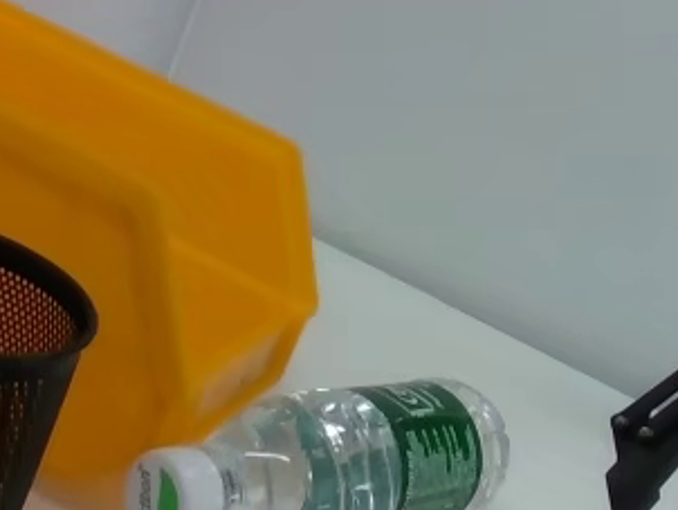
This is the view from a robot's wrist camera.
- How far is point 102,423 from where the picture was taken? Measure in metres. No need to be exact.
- It's about 0.47 m away.
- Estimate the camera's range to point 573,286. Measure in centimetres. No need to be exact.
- About 84 cm.
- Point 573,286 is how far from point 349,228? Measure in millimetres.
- It comes to 148 mm.
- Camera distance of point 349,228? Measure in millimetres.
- Depth: 880 mm.
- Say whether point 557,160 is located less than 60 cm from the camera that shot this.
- No
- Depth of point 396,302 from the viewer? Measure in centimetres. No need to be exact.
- Looks like 82 cm.
